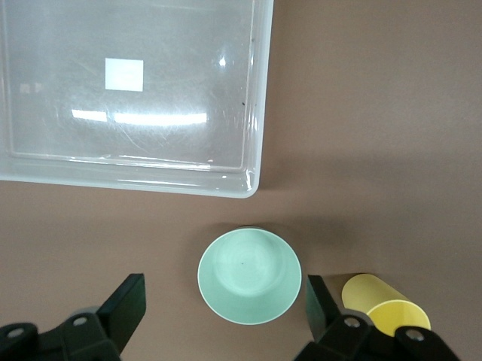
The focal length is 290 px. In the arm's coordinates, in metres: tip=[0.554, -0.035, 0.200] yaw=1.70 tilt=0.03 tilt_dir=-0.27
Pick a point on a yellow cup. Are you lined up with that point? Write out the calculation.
Yellow cup: pixel (367, 295)
Where the gripper would land: (237, 215)
Offset right in the image ~ 0.144 m
Offset up in the image ~ -0.083 m
Image right, in the arm's axes = (cos(yaw), sin(yaw)) = (cos(1.70), sin(1.70)) = (-0.129, 0.992)
Image up, in the arm's axes = (-sin(yaw), cos(yaw)) = (-0.992, -0.129)
Move = offset right * image right + offset up * image up = 0.144 * (-0.129, 0.992) + (-0.083) * (-0.992, -0.129) = (0.064, 0.154) m
New position = tip + move = (0.554, -0.035) + (0.064, 0.154) = (0.618, 0.119) m
Distance to move = sqrt(0.064**2 + 0.154**2) = 0.167 m
Lined up (within 0.02 m)? 0.167 >= 0.02, so no
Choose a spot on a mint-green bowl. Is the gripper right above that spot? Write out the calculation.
Mint-green bowl: pixel (250, 270)
Where the gripper would land: (237, 215)
Offset right in the image ~ 0.016 m
Offset up in the image ~ -0.075 m
Image right, in the arm's axes = (cos(yaw), sin(yaw)) = (cos(1.70), sin(1.70)) = (-0.129, 0.992)
Image up, in the arm's axes = (-sin(yaw), cos(yaw)) = (-0.992, -0.129)
Move = offset right * image right + offset up * image up = 0.016 * (-0.129, 0.992) + (-0.075) * (-0.992, -0.129) = (0.072, 0.026) m
New position = tip + move = (0.554, -0.035) + (0.072, 0.026) = (0.626, -0.009) m
Distance to move = sqrt(0.072**2 + 0.026**2) = 0.077 m
Lined up (within 0.02 m)? 0.077 >= 0.02, so no
